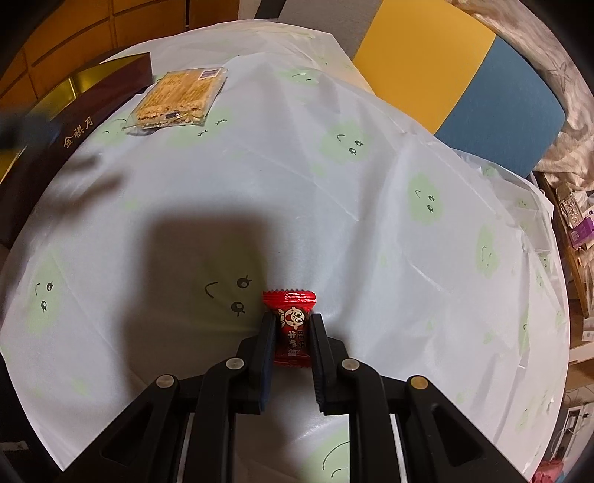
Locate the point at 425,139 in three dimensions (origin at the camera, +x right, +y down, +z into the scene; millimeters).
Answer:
(173, -154, 228)

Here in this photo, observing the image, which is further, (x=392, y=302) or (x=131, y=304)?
(x=392, y=302)

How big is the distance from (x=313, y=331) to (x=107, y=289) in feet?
0.402

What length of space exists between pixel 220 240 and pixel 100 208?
10.2cm

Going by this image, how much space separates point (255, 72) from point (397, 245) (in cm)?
26.2

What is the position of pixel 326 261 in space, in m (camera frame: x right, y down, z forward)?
(0.022, 0.001, 0.140)

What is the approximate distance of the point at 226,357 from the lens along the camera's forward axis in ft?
0.354

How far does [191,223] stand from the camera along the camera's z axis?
0.431 feet

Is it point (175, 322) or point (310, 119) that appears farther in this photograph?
point (310, 119)

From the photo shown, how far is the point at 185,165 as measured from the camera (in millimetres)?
147

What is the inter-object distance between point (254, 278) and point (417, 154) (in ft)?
0.732

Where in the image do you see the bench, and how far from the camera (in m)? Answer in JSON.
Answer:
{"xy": [371, 186], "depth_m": 0.172}

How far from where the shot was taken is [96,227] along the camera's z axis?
116 millimetres

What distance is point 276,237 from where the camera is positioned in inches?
5.49

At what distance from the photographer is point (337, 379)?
0.074m

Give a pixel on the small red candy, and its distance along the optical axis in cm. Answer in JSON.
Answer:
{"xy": [290, 327], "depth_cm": 11.3}

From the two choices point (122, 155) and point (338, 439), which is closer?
point (338, 439)

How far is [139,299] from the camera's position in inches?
4.25

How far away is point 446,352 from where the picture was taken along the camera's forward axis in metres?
0.133
